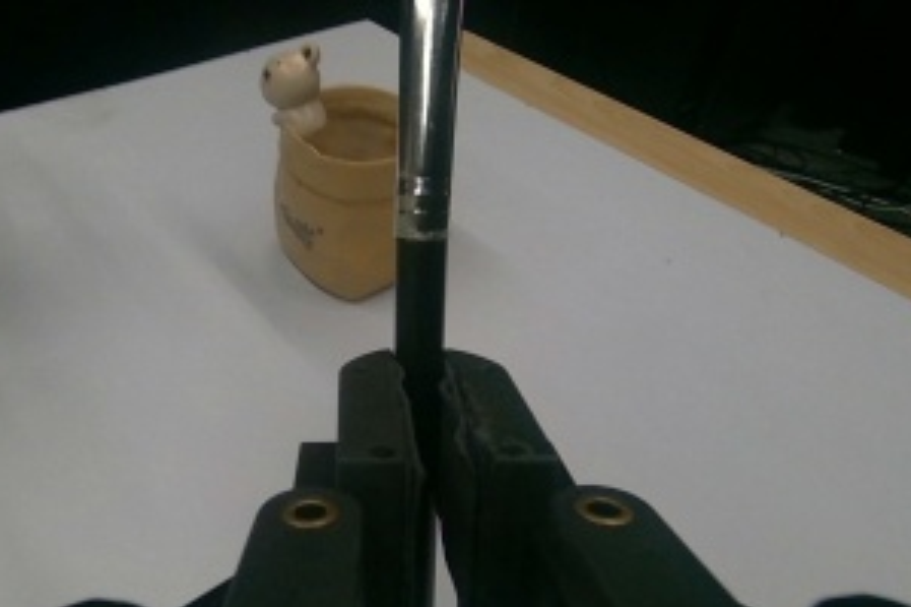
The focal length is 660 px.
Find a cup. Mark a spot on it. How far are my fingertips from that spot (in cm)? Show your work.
Where the fingertips would meet: at (413, 404), depth ≈ 11.2 cm
Cup: at (351, 190), depth ≈ 28.8 cm
Forward = object depth - fingertip depth = 28.8 - 11.2 = 17.6 cm
Right of the fingertips ≈ -1.3 cm
Down from the fingertips ≈ -8.2 cm
Total distance = √(forward² + right² + down²) = √(17.6² + (-1.3)² + (-8.2)²) = 19.5 cm
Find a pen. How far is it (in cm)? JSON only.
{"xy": [425, 150], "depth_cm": 7.5}
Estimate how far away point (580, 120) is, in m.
0.513
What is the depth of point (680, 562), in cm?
6.1
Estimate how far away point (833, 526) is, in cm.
25.4
